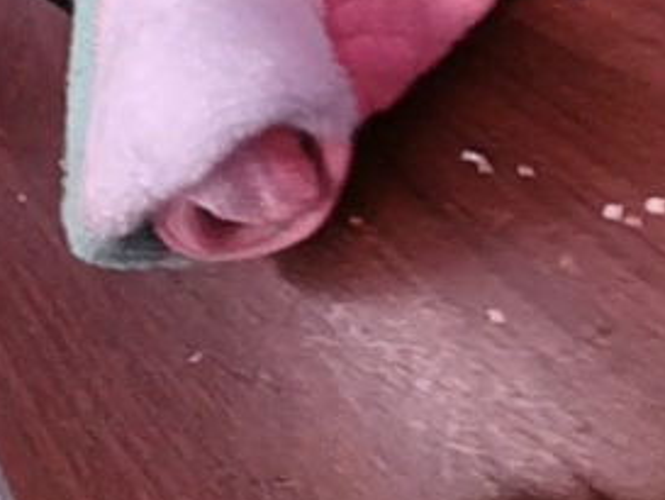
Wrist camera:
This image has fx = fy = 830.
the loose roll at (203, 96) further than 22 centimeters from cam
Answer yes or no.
No
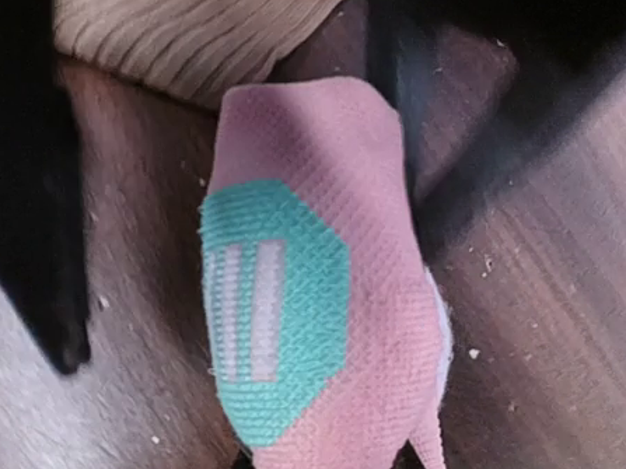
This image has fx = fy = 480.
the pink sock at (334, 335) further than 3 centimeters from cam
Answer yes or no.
Yes
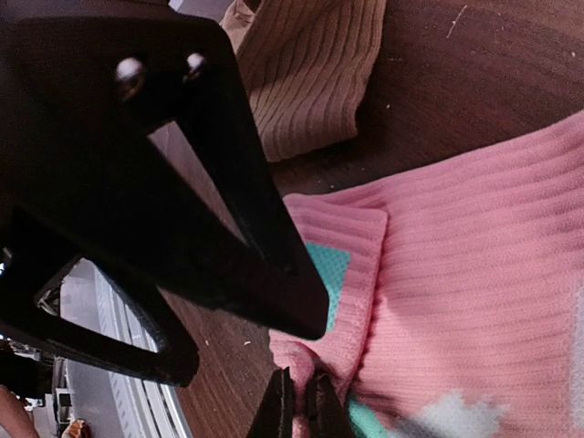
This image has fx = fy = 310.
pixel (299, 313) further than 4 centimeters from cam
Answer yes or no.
Yes
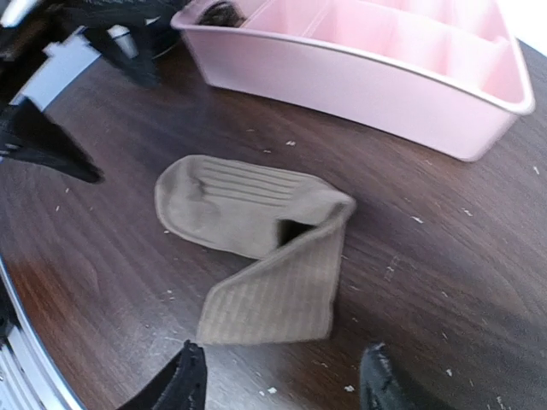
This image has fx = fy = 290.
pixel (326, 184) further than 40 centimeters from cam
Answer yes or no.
No
